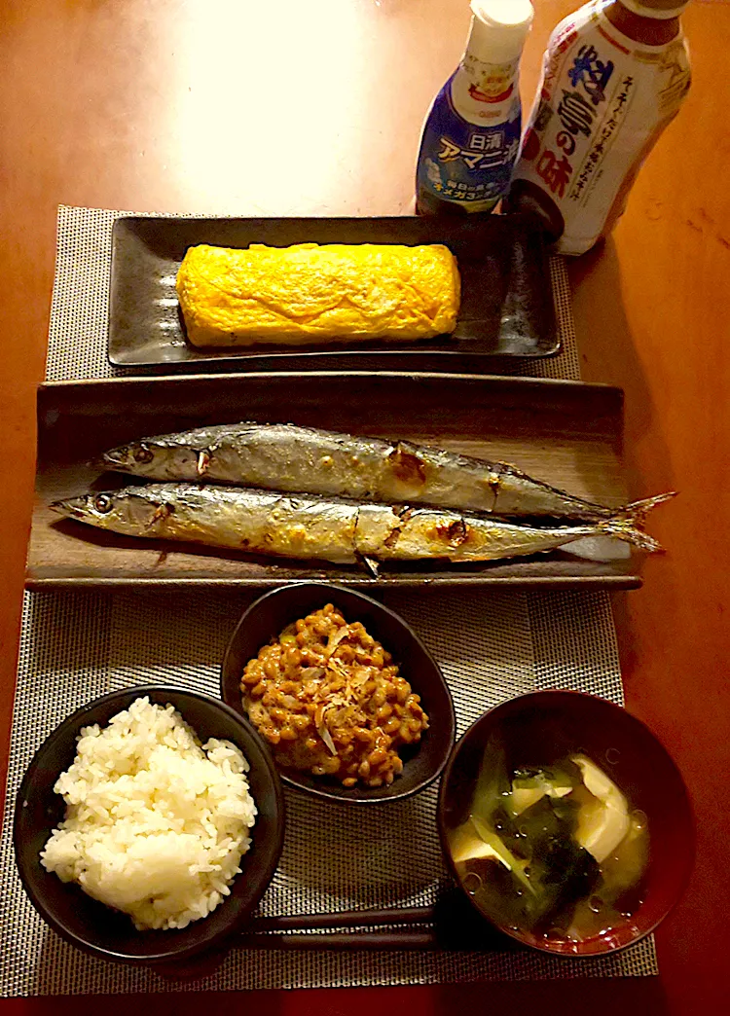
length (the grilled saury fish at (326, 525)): 298 millimeters
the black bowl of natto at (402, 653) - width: 116 millimeters
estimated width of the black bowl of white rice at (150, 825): 119 millimeters
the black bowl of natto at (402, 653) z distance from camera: 575 millimeters
